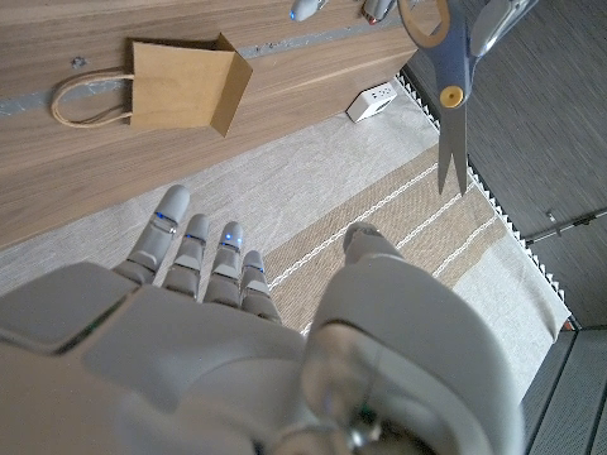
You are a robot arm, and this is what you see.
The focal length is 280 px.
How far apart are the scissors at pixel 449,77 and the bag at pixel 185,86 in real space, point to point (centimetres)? around 27.9 cm
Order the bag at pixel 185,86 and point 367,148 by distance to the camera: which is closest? the bag at pixel 185,86
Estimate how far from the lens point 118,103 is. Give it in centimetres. around 31.8 cm
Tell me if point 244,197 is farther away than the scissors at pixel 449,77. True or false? true
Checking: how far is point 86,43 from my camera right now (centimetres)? around 24.6 cm
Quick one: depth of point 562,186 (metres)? around 1.855 m
